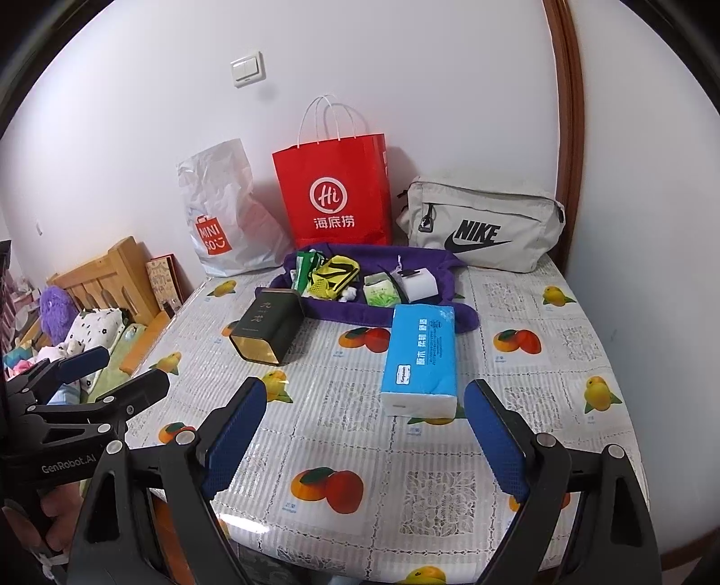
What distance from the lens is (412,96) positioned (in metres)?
0.51

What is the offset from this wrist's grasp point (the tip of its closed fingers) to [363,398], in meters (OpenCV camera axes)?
(-0.004, 0.087, 0.230)

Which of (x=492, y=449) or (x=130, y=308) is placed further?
(x=130, y=308)

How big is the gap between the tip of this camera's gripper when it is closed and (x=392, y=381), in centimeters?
18.8

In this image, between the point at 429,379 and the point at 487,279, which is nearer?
the point at 429,379

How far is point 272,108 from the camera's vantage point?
54.3 centimetres

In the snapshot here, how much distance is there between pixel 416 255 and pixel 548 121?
0.53m

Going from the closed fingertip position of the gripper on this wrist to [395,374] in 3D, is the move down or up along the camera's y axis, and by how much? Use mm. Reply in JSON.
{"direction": "down", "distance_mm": 43}

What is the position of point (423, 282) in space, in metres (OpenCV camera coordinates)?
(0.099, -0.040, 0.465)

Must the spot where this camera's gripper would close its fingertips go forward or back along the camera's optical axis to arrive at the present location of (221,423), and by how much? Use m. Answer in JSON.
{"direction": "back", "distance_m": 0.050}

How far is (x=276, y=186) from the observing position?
677 millimetres

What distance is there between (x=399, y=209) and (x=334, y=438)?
0.56m

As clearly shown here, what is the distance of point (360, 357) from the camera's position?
0.42 meters

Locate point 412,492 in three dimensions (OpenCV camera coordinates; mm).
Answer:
(50, 201, 249)

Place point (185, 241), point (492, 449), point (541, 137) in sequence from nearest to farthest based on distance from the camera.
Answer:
point (492, 449) < point (541, 137) < point (185, 241)

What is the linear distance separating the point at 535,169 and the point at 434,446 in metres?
0.70

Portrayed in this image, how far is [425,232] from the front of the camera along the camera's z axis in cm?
57.2

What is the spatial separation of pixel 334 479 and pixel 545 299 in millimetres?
483

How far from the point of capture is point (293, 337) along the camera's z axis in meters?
0.45

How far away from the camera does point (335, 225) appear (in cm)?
61.0

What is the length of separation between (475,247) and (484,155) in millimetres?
270

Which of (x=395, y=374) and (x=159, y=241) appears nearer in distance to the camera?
(x=395, y=374)

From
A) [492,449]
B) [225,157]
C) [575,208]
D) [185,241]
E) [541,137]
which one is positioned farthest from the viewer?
[185,241]

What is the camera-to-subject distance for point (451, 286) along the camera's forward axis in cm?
47.0

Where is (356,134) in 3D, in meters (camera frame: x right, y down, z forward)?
(-0.023, -0.418, 0.583)

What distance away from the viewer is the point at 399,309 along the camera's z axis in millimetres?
404

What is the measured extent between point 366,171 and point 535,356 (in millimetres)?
463
